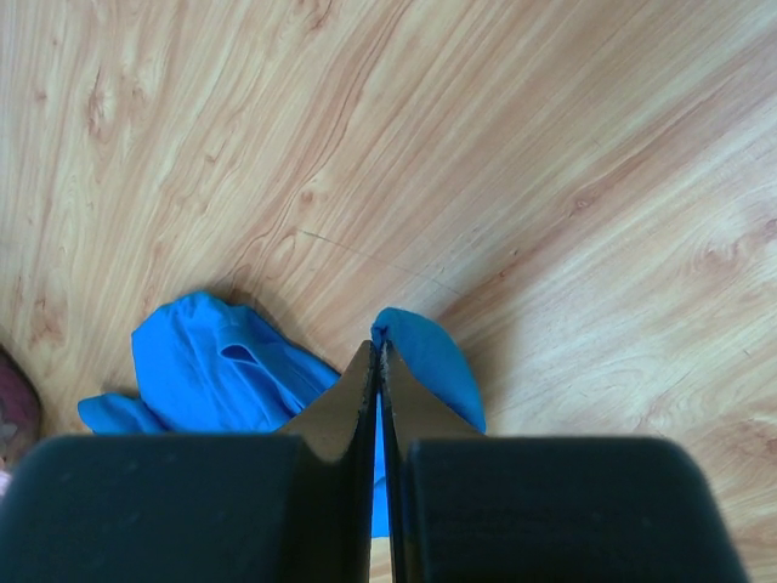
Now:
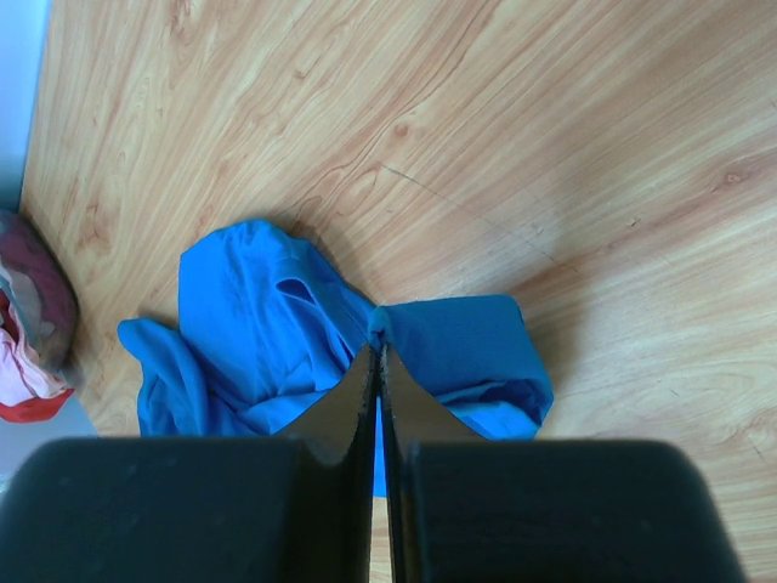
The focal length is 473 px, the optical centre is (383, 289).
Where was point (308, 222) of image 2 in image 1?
[244, 289]
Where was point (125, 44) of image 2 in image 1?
[49, 147]
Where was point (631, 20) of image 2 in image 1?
[473, 84]
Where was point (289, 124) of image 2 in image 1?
[210, 203]
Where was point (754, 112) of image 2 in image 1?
[583, 148]
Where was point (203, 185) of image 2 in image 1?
[142, 267]
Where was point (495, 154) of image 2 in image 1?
[390, 208]
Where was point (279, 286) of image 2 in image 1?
[224, 353]
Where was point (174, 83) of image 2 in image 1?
[99, 178]
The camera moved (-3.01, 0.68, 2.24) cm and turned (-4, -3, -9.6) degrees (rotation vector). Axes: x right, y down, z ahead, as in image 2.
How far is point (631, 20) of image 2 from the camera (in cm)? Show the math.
Same point in image 1: (473, 84)
Lens distortion: small
Without the rotation = (473, 84) rotated by (4, 3, 9.6) degrees = (540, 62)
Parallax in x = 540 - 631 = -91 px
Pixels from centre = 540 - 383 = 157 px
Depth = (focal length × move right - pixels from centre × move ahead) / parallax = (473 × (-3.01) - 157 × 2.24) / (-91) = (-1423.73 - 351.68) / (-91) = -1775.41 / (-91) = 19.5 cm
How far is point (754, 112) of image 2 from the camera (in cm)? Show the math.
Same point in image 1: (583, 148)
Lens distortion: small
Without the rotation = (583, 148) rotated by (4, 3, 9.6) degrees = (642, 147)
Parallax in x = 642 - 754 = -112 px
Pixels from centre = 642 - 383 = 259 px
Depth = (focal length × move right - pixels from centre × move ahead) / parallax = (473 × (-3.01) - 259 × 2.24) / (-112) = (-1423.73 - 580.16) / (-112) = -2003.89 / (-112) = 17.9 cm
